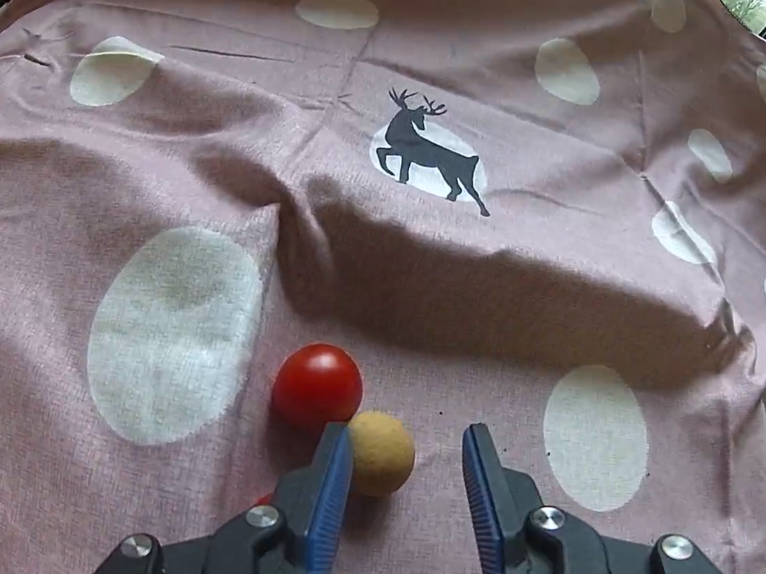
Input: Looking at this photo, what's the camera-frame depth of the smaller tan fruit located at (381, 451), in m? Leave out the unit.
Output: 0.121
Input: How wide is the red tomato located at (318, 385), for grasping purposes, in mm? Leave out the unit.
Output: 28
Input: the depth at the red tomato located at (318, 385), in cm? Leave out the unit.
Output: 12.7
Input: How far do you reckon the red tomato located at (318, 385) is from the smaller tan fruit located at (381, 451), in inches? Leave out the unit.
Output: 1.1
